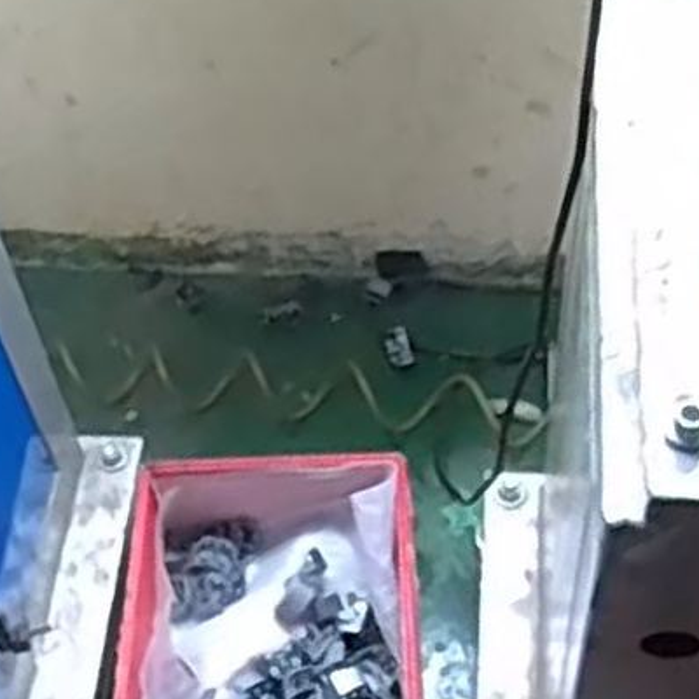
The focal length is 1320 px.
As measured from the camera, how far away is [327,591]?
116.3cm

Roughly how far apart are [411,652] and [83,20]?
0.65 metres

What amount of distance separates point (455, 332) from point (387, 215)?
0.15 meters

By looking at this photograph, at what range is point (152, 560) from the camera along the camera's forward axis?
3.740ft

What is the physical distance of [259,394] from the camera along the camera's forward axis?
139.9 centimetres

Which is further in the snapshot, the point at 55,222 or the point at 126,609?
the point at 55,222

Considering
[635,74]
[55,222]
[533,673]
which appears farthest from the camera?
[55,222]

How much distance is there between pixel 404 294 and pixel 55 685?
581 mm

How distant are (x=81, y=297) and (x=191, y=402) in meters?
0.19

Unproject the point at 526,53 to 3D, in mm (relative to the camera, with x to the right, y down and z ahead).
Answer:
(163, -271, 1208)

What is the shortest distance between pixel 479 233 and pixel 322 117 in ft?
0.77

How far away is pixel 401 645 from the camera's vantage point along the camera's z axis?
1092 mm

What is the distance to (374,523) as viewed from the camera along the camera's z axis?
3.618 feet

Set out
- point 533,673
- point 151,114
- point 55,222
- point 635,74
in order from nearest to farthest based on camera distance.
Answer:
point 635,74 < point 533,673 < point 151,114 < point 55,222

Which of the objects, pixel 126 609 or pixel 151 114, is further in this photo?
pixel 151 114

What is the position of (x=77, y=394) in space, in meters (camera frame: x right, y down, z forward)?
(-0.288, 0.047, 1.403)

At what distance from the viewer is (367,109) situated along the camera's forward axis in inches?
51.45

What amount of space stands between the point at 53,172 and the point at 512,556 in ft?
2.08

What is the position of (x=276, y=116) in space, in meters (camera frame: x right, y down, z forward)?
(-0.073, -0.234, 1.324)

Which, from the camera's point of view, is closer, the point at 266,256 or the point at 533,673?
the point at 533,673

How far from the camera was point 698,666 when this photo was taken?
98.9 cm

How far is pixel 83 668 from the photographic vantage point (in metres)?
1.12

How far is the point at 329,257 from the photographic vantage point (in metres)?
1.47
